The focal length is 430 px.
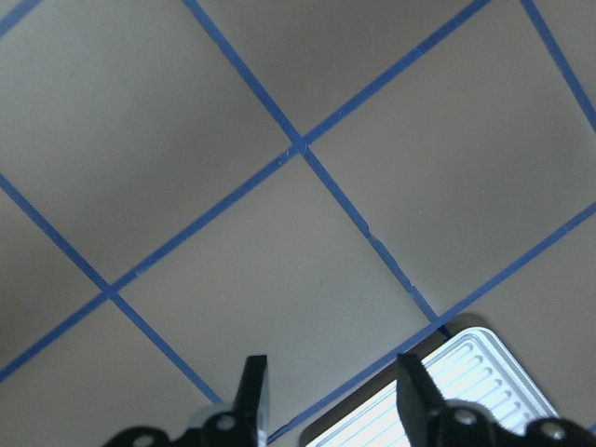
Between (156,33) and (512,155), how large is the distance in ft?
1.151

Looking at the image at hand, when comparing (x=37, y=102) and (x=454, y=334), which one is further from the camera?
(x=454, y=334)

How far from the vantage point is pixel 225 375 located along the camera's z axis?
0.466 metres

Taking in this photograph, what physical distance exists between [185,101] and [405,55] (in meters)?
0.205

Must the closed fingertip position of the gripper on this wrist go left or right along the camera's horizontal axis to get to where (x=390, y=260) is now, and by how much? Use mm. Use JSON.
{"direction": "right", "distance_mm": 81}

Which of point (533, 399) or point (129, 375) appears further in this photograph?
point (533, 399)

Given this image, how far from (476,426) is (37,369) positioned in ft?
1.585

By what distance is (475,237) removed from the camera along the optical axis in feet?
1.447

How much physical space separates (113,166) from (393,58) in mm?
278

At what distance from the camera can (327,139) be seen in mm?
410

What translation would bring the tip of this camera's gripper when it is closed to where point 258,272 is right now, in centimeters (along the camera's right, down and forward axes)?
(-5.4, -0.8, 27.9)

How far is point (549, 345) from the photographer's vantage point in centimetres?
47.7

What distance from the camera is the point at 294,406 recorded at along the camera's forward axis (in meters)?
0.480

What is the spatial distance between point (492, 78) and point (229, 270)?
1.022 ft

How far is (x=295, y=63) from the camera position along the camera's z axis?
0.392 meters

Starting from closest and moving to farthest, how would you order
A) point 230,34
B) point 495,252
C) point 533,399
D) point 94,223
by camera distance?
point 230,34
point 94,223
point 495,252
point 533,399

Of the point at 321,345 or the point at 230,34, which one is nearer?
the point at 230,34

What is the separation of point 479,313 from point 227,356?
27.2 cm

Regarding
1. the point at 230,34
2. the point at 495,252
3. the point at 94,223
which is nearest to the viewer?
the point at 230,34

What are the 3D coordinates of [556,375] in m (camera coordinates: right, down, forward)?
(0.290, 0.172, 0.487)

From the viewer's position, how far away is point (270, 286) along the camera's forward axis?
1.455 feet

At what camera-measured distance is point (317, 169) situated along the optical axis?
41.6cm

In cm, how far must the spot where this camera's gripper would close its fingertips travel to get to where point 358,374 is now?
33.5

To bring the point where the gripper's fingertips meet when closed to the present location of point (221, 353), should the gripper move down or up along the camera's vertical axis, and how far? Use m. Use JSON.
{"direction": "down", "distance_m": 0.080}

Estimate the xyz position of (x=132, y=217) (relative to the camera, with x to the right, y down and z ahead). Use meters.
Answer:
(-0.162, -0.006, 0.419)

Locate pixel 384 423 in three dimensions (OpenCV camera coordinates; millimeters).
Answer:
(95, 226, 489)

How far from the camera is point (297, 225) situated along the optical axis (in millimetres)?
429
